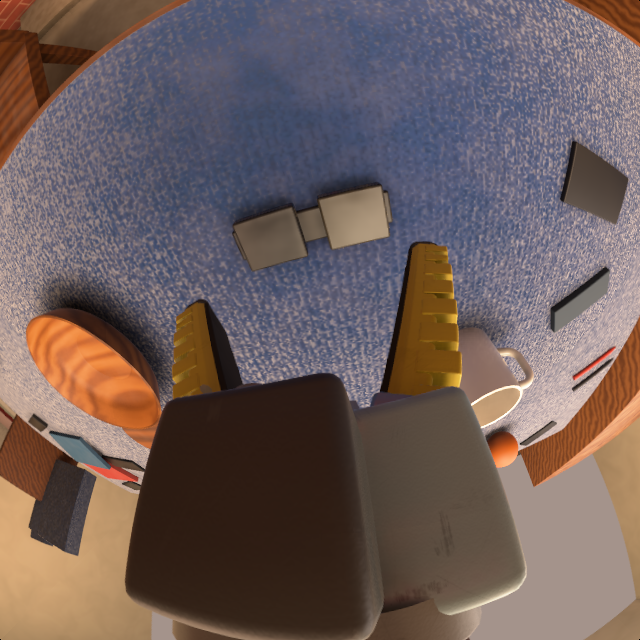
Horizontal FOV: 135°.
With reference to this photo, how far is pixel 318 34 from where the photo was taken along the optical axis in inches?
4.49

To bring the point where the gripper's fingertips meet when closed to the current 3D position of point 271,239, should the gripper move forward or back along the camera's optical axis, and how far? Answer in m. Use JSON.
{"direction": "forward", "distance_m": 0.061}

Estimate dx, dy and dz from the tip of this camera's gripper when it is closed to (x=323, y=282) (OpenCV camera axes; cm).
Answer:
(0.9, -2.0, 10.6)

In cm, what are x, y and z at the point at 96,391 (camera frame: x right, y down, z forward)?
(-35.3, 11.3, 31.8)

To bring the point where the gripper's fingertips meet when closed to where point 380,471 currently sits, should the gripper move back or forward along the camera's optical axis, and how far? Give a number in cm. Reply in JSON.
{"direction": "back", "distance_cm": 9.9}

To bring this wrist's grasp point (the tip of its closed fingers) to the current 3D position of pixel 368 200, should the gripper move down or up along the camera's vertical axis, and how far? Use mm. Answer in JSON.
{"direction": "up", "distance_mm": 74}

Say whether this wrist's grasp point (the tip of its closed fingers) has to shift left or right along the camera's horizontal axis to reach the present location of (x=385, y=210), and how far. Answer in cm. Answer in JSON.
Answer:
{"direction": "right", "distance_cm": 5.6}

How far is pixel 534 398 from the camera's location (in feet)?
1.452

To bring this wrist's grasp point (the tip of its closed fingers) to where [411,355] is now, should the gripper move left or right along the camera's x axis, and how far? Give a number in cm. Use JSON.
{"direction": "right", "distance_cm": 3.2}

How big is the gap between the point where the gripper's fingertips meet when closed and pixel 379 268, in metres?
0.120

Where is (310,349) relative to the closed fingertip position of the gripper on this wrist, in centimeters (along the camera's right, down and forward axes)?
(-0.5, 4.8, 16.0)

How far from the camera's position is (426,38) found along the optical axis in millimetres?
111

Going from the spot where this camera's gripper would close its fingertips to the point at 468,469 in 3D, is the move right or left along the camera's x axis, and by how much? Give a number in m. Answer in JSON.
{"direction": "right", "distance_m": 0.032}

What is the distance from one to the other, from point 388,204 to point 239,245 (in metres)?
0.125

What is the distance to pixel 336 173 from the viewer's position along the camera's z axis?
18.6cm

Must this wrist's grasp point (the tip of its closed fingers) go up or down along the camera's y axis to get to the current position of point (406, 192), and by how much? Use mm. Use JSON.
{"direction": "up", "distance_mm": 88}

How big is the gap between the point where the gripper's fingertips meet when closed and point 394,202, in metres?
0.120

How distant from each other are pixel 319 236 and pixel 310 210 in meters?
0.023

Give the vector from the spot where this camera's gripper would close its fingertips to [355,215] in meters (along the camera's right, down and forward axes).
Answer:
(0.032, -0.064, 0.052)
